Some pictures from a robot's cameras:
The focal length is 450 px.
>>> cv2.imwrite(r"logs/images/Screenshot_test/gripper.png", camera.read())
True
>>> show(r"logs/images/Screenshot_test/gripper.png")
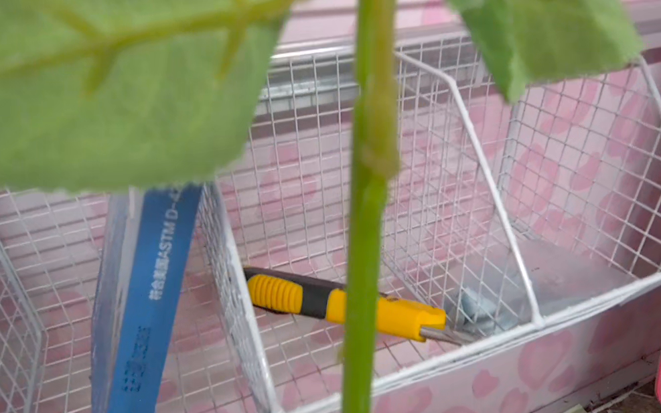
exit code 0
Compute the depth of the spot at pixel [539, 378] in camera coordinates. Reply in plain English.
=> 48.6 cm or so.
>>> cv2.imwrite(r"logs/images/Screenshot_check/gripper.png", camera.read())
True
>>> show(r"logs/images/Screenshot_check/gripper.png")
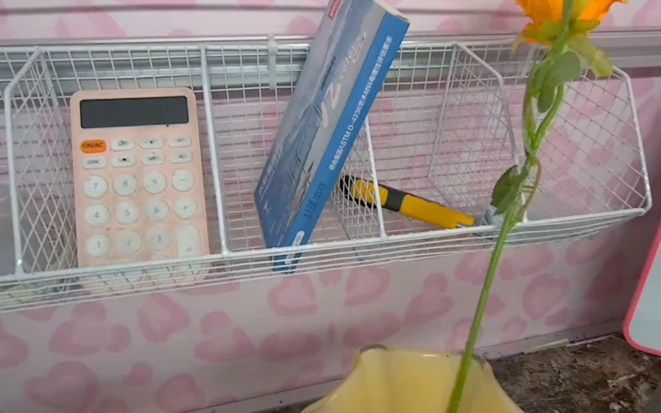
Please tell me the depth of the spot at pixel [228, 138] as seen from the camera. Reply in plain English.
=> Looks like 41.8 cm.
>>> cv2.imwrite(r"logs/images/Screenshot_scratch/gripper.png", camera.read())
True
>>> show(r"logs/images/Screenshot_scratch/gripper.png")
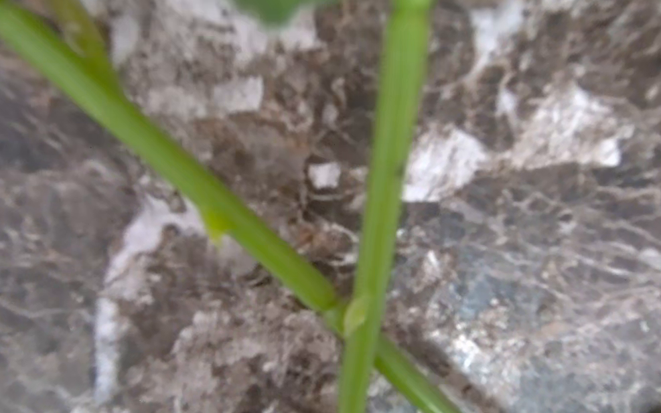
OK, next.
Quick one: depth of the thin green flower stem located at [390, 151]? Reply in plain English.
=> Around 7.5 cm.
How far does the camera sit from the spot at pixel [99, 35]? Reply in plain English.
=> About 6.8 cm from the camera.
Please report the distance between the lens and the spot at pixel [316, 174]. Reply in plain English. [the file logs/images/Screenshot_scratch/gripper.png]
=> The spot at pixel [316, 174] sits about 7.6 cm away.
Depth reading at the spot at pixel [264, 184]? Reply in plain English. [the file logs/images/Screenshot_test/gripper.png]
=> It's 30.6 cm away.
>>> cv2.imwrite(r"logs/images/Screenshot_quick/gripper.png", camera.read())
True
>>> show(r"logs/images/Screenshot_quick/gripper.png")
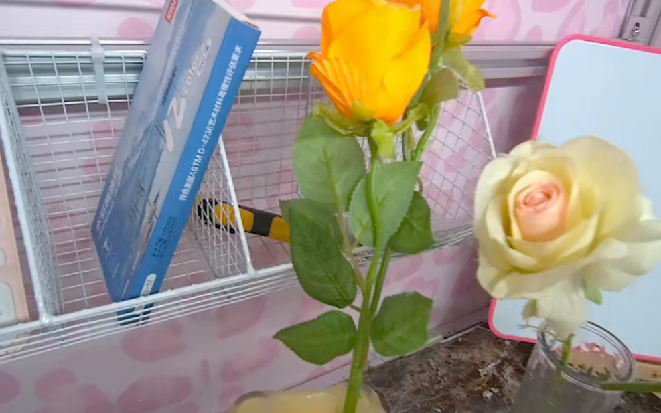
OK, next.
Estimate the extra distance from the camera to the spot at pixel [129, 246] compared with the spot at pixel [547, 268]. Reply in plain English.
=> by 7.4 cm
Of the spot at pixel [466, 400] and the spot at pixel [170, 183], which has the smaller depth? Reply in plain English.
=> I'd say the spot at pixel [170, 183].
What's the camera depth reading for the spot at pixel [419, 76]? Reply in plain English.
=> It's roughly 23.7 cm from the lens.
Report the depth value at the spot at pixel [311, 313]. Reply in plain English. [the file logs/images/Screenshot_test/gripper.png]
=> Roughly 23.0 cm.
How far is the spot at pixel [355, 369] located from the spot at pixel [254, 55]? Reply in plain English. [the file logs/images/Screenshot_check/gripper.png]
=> Approximately 23.6 cm.
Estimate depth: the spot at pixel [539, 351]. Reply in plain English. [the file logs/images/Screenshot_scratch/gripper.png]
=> It's about 8.9 cm away.
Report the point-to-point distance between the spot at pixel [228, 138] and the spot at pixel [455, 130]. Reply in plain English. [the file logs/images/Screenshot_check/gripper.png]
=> Close to 23.2 cm.
